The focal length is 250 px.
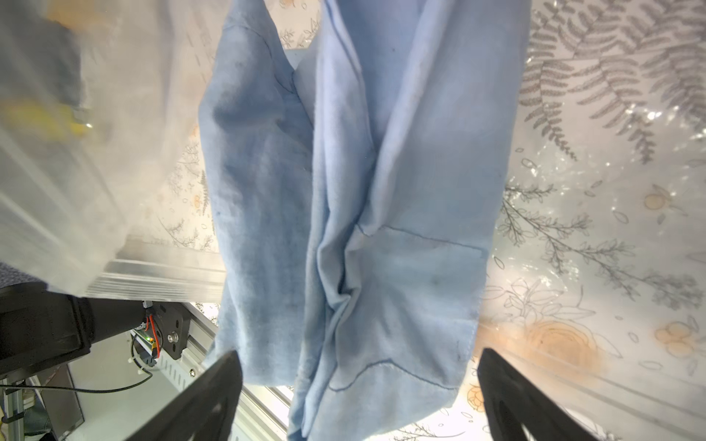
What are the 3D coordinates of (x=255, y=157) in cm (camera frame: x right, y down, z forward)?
(-5.4, -3.3, 13.5)

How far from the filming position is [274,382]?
0.15 metres

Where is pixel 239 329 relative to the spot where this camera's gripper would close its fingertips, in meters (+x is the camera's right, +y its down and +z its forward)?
(-0.064, 0.005, 0.041)

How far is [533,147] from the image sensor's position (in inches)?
5.82

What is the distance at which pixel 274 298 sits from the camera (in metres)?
0.14

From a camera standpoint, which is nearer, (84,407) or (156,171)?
(156,171)

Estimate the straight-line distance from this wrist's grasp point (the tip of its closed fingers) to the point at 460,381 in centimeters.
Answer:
8.3

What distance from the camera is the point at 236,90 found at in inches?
5.15

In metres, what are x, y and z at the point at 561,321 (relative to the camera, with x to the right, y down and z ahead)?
(0.124, 0.056, 0.148)

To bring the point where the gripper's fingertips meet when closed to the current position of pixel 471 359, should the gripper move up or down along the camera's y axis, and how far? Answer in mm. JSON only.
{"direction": "down", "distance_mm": 38}

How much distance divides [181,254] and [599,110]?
0.41 m

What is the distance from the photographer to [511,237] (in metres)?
0.16

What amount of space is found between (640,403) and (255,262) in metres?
0.22

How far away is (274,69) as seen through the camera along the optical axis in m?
0.15

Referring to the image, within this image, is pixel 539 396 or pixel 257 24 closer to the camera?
pixel 539 396

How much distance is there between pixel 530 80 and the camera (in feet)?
0.48

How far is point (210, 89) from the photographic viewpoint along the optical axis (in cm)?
12.9

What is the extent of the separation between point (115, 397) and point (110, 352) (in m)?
0.07

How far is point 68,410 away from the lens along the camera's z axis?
18.95 inches

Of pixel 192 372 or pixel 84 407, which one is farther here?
pixel 84 407

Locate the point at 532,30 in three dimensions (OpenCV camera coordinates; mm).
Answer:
(103, -104, 144)

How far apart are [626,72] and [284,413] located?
0.35m

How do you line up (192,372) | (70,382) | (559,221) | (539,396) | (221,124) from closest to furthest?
(539,396)
(221,124)
(559,221)
(192,372)
(70,382)

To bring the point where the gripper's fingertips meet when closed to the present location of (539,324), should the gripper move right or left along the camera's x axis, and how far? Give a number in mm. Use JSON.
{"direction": "right", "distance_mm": 114}

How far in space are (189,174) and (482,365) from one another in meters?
0.34

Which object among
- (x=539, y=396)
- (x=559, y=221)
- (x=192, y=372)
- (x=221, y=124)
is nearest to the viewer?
(x=539, y=396)

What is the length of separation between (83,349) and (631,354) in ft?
1.65
